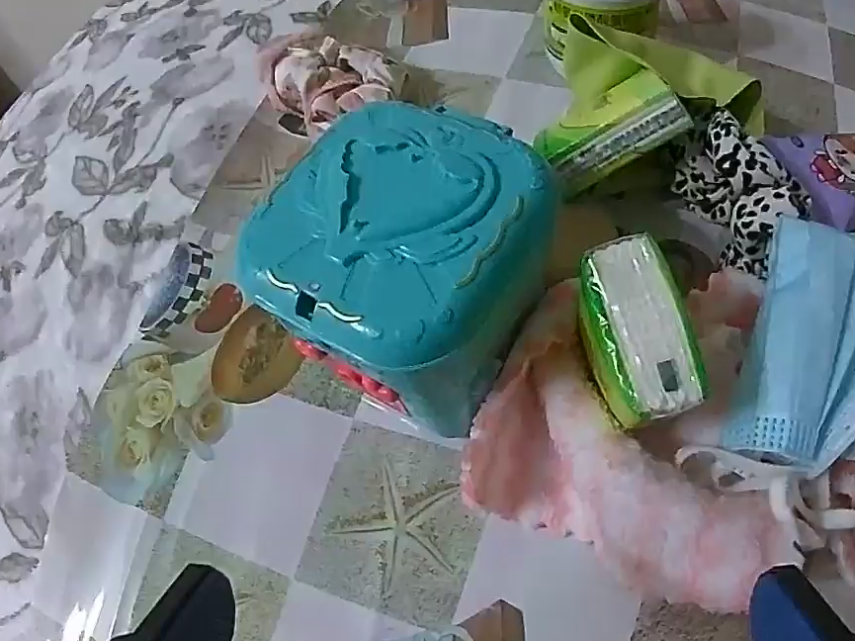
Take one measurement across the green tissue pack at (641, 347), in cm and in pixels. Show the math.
Real size: about 4.8 cm
Edge pixels: (607, 244), (665, 416)
Apparent size = sqrt((665 - 607)^2 + (416 - 244)^2) = 182 px
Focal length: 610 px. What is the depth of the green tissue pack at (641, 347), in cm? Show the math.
Distance from the camera = focal length * real size / apparent size = 610 * 4.8 / 182 = 16.1 cm
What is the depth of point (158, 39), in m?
0.36
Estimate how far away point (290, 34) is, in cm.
33.4
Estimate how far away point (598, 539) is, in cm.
18.0
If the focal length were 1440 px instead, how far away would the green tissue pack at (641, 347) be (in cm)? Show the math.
Distance from the camera = focal length * real size / apparent size = 1440 * 4.8 / 182 = 38.0 cm
